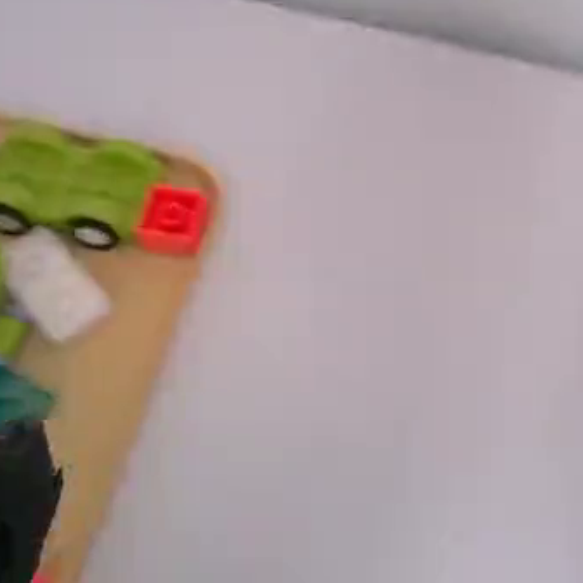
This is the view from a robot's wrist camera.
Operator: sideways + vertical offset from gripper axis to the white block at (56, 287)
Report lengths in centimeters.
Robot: left 16.9 cm and down 12.0 cm
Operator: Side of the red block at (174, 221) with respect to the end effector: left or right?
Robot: left
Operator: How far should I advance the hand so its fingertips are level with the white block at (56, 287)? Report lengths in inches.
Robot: 8.9 in
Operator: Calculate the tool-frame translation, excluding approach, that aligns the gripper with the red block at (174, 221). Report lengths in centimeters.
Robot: left 11.4 cm and down 10.0 cm
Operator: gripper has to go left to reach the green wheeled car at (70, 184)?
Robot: yep
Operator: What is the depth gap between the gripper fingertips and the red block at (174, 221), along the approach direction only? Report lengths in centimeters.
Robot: 26.1 cm
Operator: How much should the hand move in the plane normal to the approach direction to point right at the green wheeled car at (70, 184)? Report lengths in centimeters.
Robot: left 17.3 cm and down 8.3 cm
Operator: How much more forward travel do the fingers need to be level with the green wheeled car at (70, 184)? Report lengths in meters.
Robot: 0.272 m
